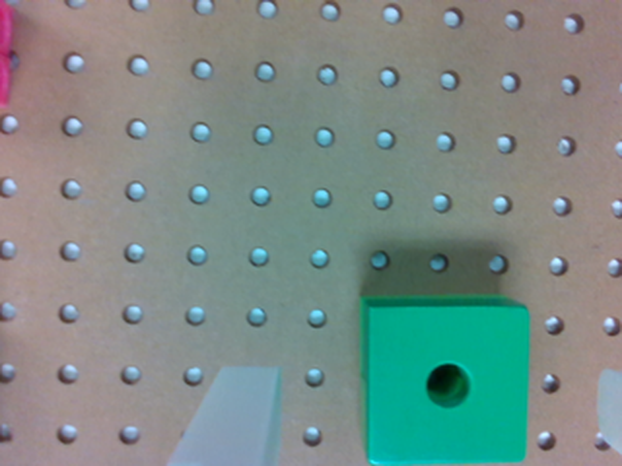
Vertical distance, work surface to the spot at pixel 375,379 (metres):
0.032
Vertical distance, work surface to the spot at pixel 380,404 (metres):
0.032
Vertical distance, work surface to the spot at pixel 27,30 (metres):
0.000
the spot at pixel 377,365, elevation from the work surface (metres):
0.033
